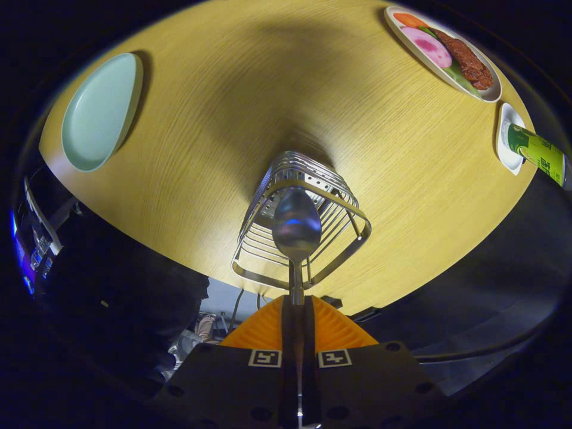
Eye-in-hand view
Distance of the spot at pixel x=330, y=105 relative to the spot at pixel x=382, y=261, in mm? 262 mm
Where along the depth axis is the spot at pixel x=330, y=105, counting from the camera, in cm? 15.5 cm
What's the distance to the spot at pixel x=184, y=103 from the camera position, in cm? 15.2 cm
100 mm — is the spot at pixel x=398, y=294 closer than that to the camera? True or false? false
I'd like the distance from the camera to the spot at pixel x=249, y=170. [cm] 19.4 cm
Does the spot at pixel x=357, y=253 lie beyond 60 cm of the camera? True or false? false
